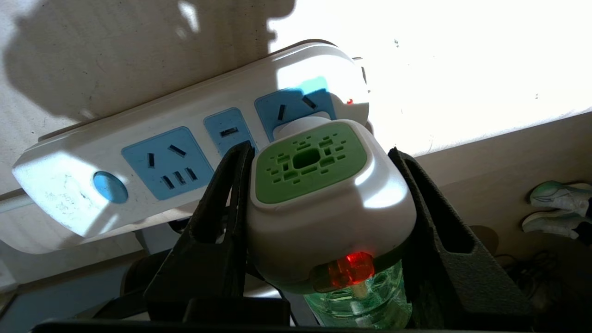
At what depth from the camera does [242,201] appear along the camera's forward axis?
94mm

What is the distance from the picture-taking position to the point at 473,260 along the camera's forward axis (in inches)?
2.77

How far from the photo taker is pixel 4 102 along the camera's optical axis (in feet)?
0.484

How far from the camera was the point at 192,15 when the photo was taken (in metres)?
0.133

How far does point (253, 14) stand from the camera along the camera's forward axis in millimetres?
135

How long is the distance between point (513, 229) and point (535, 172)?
34.0 centimetres

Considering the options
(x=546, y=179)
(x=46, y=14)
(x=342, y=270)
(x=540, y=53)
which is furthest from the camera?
(x=546, y=179)

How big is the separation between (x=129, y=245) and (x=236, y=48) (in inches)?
49.74

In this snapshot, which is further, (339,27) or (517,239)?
(517,239)

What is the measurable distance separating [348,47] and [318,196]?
0.326ft

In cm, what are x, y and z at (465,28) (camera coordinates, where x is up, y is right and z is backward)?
(7.2, 8.6, -15.2)

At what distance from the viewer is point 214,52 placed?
144mm

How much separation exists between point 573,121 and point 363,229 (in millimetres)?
1445

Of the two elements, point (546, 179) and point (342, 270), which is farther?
point (546, 179)

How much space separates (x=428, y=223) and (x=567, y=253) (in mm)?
1971

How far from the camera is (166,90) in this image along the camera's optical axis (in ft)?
0.502

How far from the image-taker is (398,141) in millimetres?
189

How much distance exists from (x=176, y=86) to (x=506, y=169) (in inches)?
54.46

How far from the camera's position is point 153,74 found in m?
0.146

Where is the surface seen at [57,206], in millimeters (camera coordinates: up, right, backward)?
(-20, -122, -150)

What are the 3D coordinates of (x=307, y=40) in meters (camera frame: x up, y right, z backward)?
(0.062, 0.005, -0.144)

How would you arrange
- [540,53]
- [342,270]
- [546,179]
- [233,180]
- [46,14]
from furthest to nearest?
[546,179] > [540,53] > [46,14] > [233,180] > [342,270]

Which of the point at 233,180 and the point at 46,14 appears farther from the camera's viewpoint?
the point at 46,14
